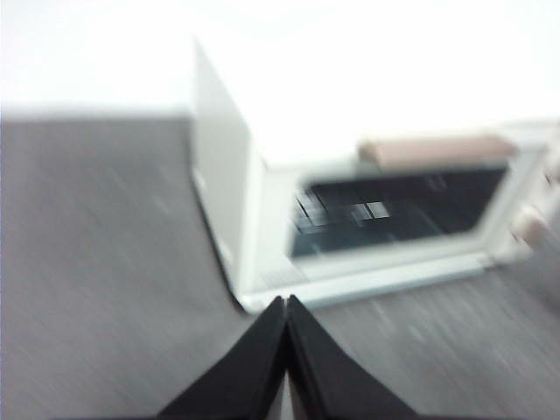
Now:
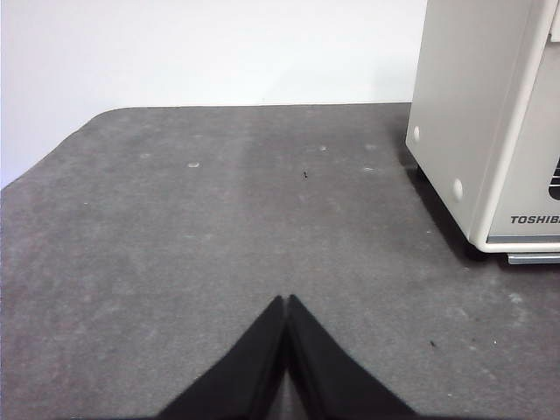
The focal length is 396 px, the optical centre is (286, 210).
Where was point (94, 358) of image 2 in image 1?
out of view
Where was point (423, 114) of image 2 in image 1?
[203, 166]
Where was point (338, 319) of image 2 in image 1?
[114, 398]
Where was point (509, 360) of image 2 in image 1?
hidden
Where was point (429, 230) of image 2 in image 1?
[212, 278]
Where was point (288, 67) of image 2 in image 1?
[77, 80]
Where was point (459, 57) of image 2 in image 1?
[218, 137]
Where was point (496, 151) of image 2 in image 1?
[242, 235]
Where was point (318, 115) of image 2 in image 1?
[116, 134]
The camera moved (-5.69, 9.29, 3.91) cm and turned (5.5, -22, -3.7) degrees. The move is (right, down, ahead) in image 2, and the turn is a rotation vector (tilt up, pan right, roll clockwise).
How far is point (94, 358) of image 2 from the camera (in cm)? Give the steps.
Match in image 1: out of view, so can't triangulate
Depth ≈ 25.9 cm
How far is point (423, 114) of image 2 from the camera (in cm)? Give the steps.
Match in image 1: (203, 166)
Lens distortion: small
Corrected for the turn = (203, 166) rotated by (-5.5, 22, 3.7) degrees = (359, 204)
Shift in y = 204 - 114 = 90 px
Pixels from centre = 204 - 210 = -6 px
Depth = (focal length · move down - pixels from centre · move ahead) / shift = (396 · 9.29 - (-6) · 3.91) / 90 = (3678.84 - (-23.46)) / 90 = 3702.3 / 90 = 41.1 cm
